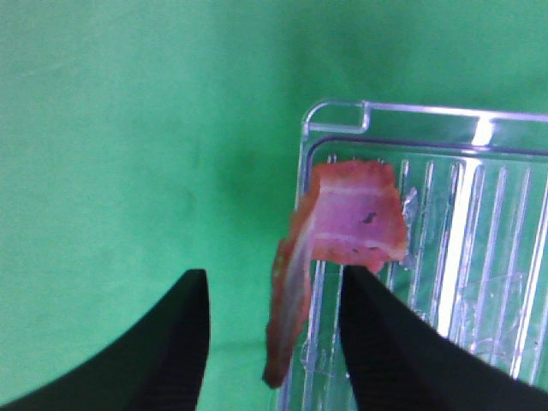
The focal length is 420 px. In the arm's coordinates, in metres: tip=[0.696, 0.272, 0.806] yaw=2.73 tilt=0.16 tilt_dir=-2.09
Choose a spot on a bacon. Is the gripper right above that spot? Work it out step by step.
Bacon: at (347, 222)
Going straight down, the gripper lands at: (272, 297)
Gap right in the image ≈ 0.036 m
Gap up in the image ≈ 0.002 m
Image right, in the arm's axes = (cos(yaw), sin(yaw)) = (cos(2.73), sin(2.73)) = (-0.916, 0.400)
Image up, in the arm's axes = (-sin(yaw), cos(yaw)) = (-0.400, -0.916)
Move = gap right · image right + gap up · image up = 0.036 · (-0.916, 0.400) + 0.002 · (-0.400, -0.916) = (-0.034, 0.013) m
Target = tip + move = (0.696, 0.272) + (-0.034, 0.013) = (0.662, 0.285) m
Length of the move = √((-0.034)² + 0.013²) = 0.036 m
Lined up (within 0.02 m)? 0.036 ≥ 0.02, so no
